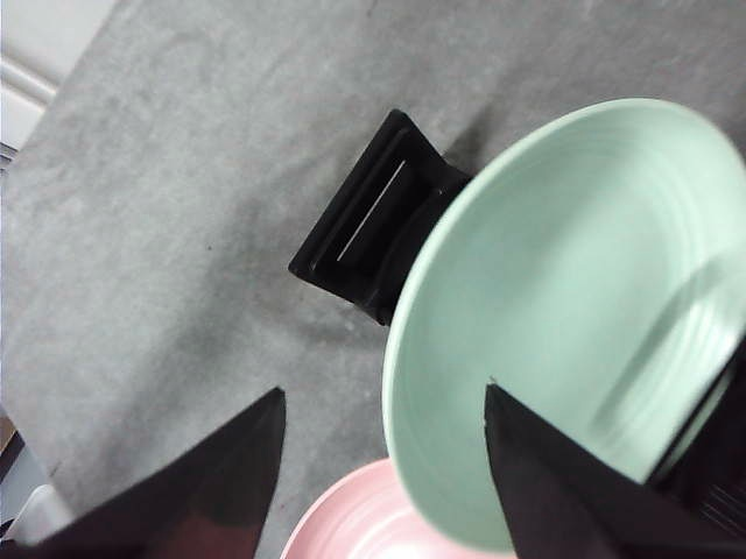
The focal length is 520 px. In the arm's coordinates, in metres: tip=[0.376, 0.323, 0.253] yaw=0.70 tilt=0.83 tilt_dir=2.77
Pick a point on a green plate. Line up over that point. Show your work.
Green plate: at (571, 316)
Going straight down, the gripper lands at: (554, 440)
Gap right in the picture ~ 0.028 m
Gap up in the picture ~ 0.051 m
Picture right, in the arm's axes = (cos(yaw), sin(yaw)) = (cos(0.70), sin(0.70)) = (0.765, 0.644)
Picture up, in the arm's axes = (-sin(yaw), cos(yaw)) = (-0.644, 0.765)
Move = gap right * picture right + gap up * picture up = 0.028 * (0.765, 0.644) + 0.051 * (-0.644, 0.765) = (-0.011, 0.057) m
Target = tip + move = (0.376, 0.323) + (-0.011, 0.057) = (0.365, 0.380) m
Distance to move = sqrt((-0.011)**2 + 0.057**2) = 0.058 m
Lined up before the move (within 0.02 m)? 0.058 >= 0.02, so no
